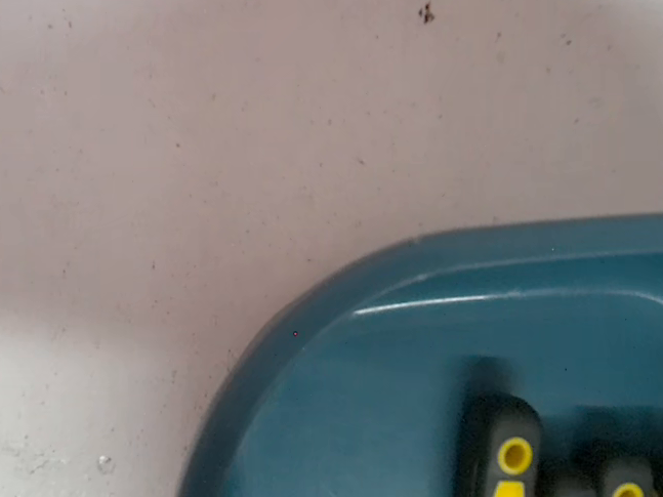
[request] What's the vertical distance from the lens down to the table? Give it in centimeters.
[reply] 16.1
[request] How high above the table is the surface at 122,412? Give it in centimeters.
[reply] 0.0
